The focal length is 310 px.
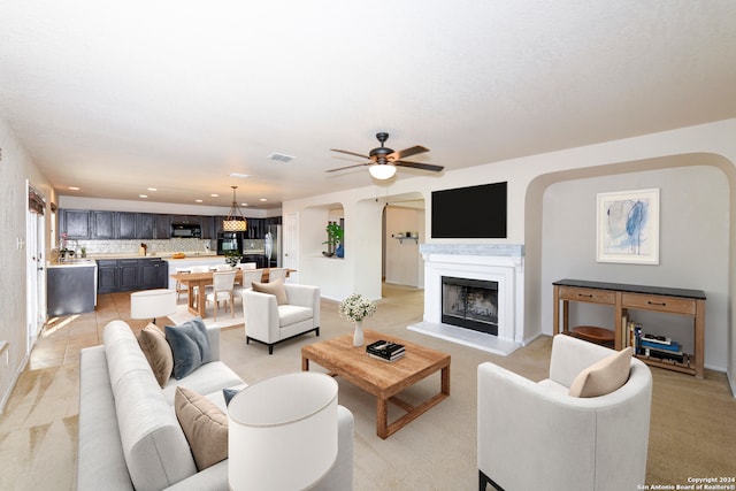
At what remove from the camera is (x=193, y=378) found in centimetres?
222

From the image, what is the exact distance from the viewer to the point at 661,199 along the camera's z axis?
369 cm

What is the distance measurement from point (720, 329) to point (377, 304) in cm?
491

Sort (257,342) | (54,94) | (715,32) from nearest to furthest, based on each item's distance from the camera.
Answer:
(715,32) → (54,94) → (257,342)

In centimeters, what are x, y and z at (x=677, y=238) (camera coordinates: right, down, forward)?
(356, -8, 361)

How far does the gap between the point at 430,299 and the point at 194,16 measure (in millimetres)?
4577

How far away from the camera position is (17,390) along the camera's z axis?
287 cm

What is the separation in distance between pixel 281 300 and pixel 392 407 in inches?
94.4

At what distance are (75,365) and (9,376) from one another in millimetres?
615

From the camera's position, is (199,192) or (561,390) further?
(199,192)

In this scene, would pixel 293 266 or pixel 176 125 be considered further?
pixel 293 266

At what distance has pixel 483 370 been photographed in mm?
1772

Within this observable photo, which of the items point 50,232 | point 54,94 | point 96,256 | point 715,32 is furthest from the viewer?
point 96,256

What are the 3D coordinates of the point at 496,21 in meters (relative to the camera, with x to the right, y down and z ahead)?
(0.64, -1.12, 1.57)

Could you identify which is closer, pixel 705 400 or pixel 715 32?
pixel 715 32

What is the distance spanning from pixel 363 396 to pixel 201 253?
8.73 metres

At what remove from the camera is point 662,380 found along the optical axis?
10.4 feet

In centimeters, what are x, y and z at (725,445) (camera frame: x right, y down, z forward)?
(246, 138, 216)

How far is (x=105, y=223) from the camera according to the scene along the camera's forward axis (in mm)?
8156

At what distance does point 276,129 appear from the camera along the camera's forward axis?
122 inches

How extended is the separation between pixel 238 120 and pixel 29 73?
4.28 ft

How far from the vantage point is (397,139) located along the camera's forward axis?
3.35 meters

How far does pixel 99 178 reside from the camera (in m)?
5.54
